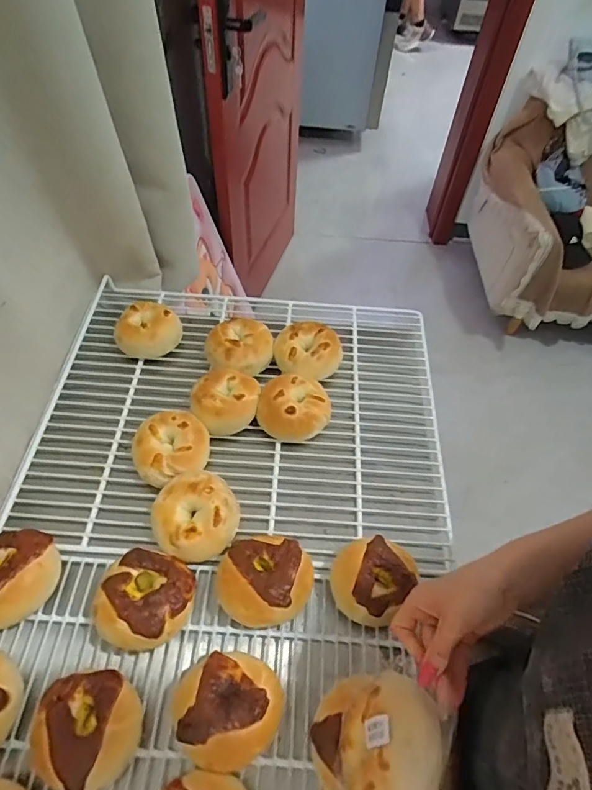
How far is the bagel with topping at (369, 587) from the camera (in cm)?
57.6
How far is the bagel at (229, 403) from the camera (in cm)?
72.1
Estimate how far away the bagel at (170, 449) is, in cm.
66.9
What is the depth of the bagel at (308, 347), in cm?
78.3
